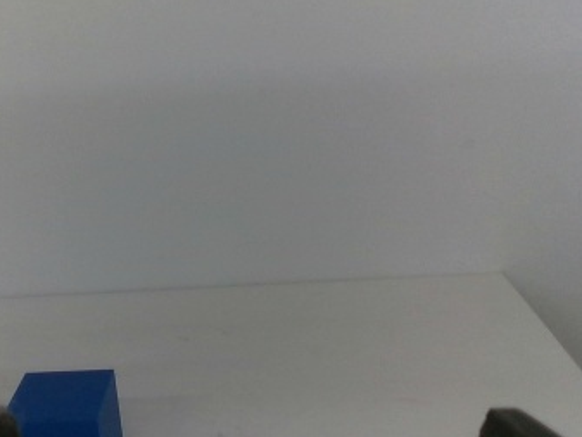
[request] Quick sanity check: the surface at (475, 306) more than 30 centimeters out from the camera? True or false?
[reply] true
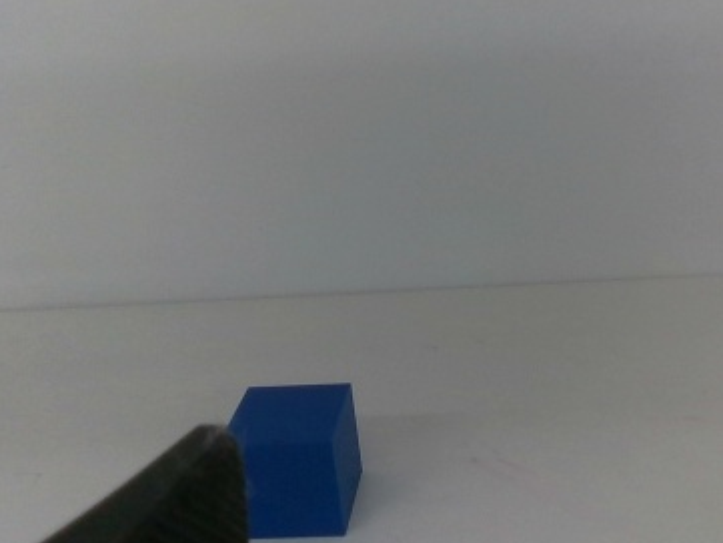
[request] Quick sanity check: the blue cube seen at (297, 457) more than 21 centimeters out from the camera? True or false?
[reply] true
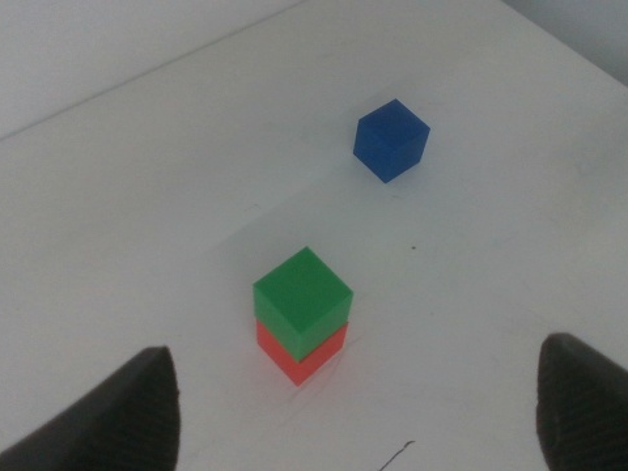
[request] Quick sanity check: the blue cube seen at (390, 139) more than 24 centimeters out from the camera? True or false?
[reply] true
